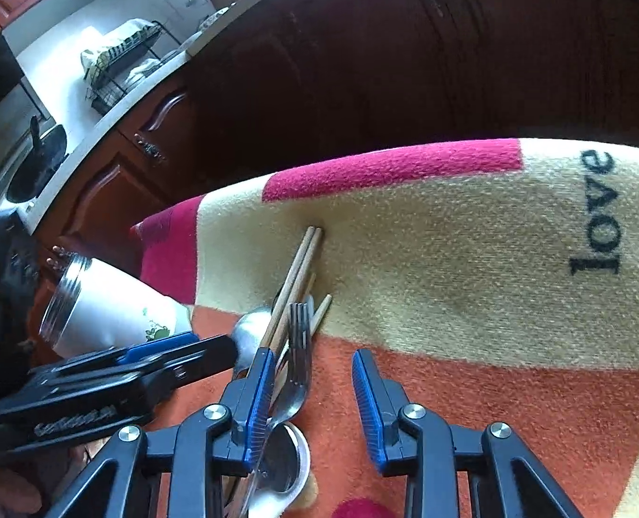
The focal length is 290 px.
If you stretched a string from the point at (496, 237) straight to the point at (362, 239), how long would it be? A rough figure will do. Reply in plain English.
The distance from the point at (496, 237) to the point at (362, 239) is 7 centimeters.
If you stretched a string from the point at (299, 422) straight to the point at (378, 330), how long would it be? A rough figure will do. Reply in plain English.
The distance from the point at (299, 422) to the point at (378, 330) is 7 centimeters.
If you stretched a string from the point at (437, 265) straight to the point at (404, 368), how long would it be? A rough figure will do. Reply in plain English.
The distance from the point at (437, 265) to the point at (404, 368) is 5 centimeters.
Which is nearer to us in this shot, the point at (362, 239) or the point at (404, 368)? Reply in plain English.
Measured from the camera, the closer of the point at (362, 239) and the point at (404, 368) is the point at (404, 368).
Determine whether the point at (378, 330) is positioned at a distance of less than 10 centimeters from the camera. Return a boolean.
false
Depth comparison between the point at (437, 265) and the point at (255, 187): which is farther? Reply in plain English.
Looking at the point at (437, 265) and the point at (255, 187), the one further back is the point at (255, 187).
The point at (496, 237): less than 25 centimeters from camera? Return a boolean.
true
